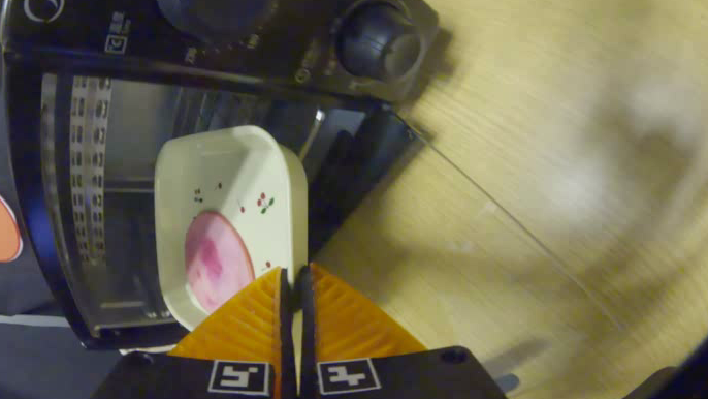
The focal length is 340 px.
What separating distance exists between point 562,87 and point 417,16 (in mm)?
87

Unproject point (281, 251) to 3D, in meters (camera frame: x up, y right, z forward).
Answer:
(-0.029, -0.033, 0.152)

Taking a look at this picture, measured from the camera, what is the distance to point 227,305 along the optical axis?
0.357 feet

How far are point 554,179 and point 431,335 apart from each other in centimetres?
13.1

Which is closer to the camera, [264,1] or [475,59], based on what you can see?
[264,1]

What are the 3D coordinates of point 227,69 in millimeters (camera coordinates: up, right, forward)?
(49, -42, 96)

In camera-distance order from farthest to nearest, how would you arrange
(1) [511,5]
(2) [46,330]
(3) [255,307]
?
(2) [46,330]
(1) [511,5]
(3) [255,307]

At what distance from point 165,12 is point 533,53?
6.88 inches

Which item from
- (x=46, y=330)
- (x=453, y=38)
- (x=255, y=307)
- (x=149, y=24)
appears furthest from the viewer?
(x=46, y=330)

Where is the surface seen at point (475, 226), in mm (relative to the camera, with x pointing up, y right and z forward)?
(-20, 70, 180)

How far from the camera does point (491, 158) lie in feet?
0.563

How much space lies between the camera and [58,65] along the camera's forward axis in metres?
0.058

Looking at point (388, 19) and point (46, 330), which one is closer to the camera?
point (388, 19)

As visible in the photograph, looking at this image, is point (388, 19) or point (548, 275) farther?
point (548, 275)

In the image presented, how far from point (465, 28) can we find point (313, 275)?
0.582 feet

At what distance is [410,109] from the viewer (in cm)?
20.5

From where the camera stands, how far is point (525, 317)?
15.4cm

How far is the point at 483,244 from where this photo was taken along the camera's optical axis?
17.6 centimetres

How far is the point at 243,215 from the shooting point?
16.8cm

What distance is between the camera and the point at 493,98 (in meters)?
0.166

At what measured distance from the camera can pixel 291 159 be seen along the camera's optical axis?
5.30 inches

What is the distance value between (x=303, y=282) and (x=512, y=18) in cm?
19.0

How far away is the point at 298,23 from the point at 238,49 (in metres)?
0.026
